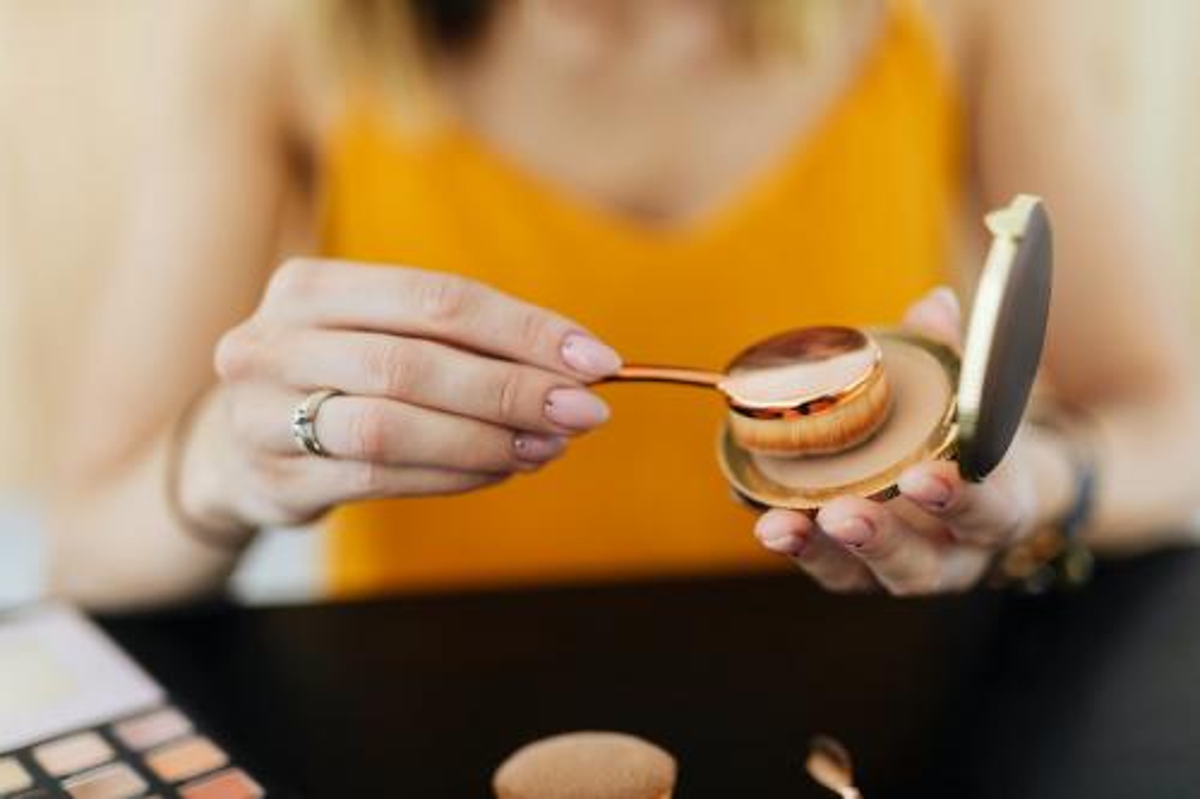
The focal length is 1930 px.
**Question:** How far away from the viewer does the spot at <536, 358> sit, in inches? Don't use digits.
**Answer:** twenty inches

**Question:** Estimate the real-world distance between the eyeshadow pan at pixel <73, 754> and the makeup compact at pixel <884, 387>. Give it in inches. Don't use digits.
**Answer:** ten inches

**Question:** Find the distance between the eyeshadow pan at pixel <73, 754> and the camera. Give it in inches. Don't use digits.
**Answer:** twenty-one inches

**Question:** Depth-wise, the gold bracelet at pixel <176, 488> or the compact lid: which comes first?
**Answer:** the compact lid

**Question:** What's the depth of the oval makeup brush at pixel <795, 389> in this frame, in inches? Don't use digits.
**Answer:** twenty inches

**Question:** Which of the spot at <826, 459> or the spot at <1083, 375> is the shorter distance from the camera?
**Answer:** the spot at <826, 459>

